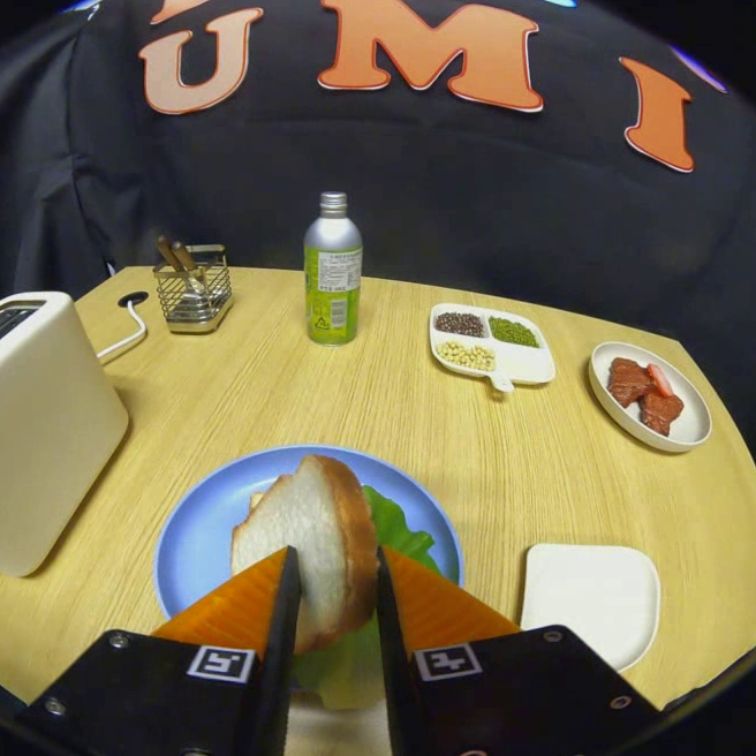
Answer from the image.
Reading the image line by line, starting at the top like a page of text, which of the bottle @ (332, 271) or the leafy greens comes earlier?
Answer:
the bottle
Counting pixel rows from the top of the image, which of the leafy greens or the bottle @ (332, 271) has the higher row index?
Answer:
the leafy greens
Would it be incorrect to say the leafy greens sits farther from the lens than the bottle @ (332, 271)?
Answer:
yes
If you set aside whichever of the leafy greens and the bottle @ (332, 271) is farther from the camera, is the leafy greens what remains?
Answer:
yes
